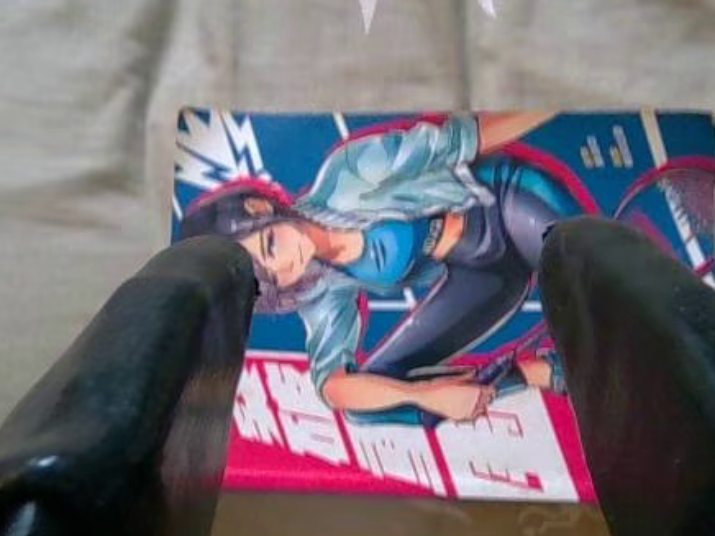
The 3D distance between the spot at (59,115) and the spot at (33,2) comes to 2.0 inches.
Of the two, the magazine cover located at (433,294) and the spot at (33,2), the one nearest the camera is the magazine cover located at (433,294).
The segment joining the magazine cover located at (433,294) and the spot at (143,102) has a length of 5.7 inches.
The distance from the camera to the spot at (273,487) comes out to 9.3 inches.
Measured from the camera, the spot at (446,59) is 10.5 inches away.
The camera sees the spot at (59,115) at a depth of 10.9 inches.
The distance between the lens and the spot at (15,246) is 10.6 inches.
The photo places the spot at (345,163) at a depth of 10.0 inches.
